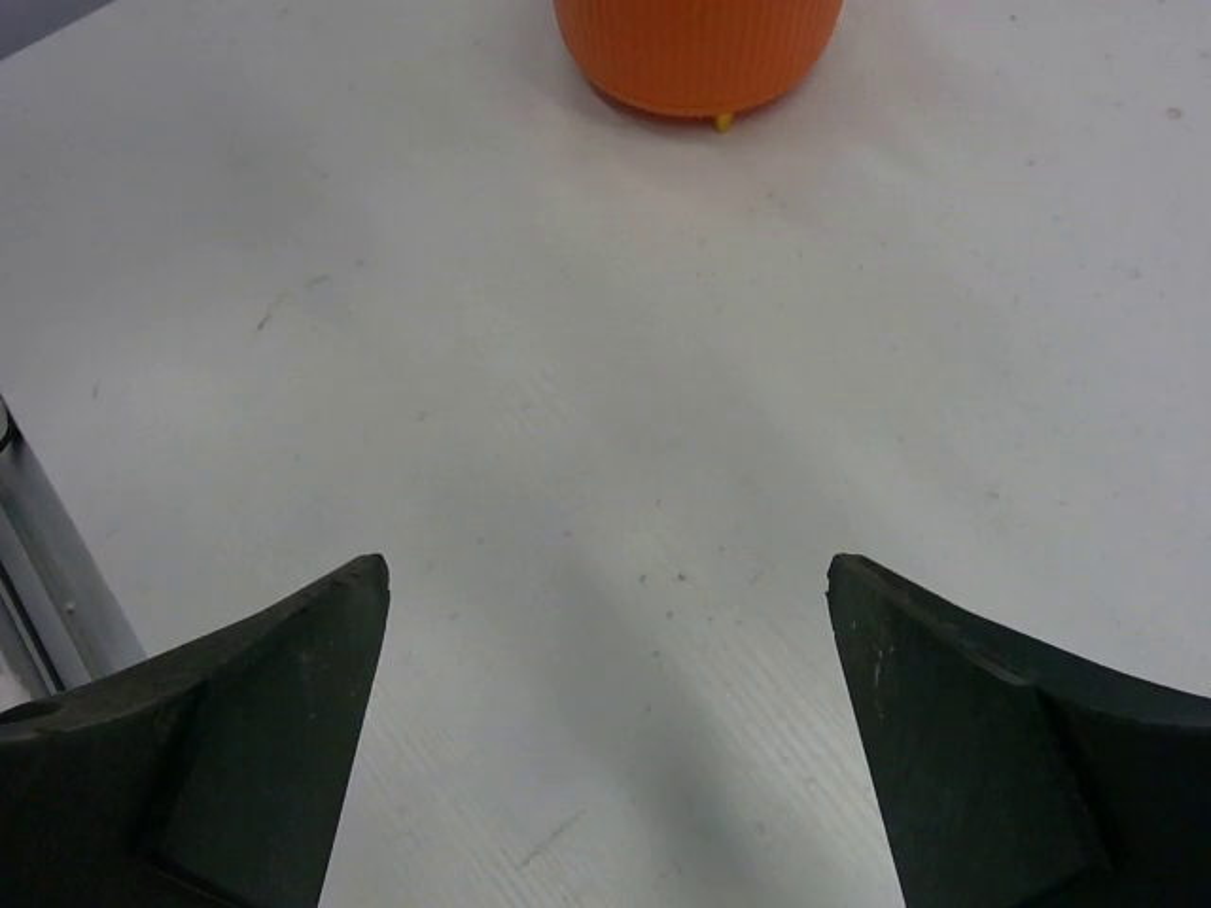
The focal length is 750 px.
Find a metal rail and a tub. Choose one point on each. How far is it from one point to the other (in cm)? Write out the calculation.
Metal rail: at (48, 587), depth ≈ 30.5 cm
Tub: at (699, 48), depth ≈ 32.5 cm
Offset across the image ≈ 35.9 cm
Depth offset = 32.5 - 30.5 = 2.0 cm
Distance = √(offset across the image² + depth offset²) = √(35.9² + 2.0²) = 36.0 cm
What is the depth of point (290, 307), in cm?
35.5
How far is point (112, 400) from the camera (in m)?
0.341
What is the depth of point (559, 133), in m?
0.387
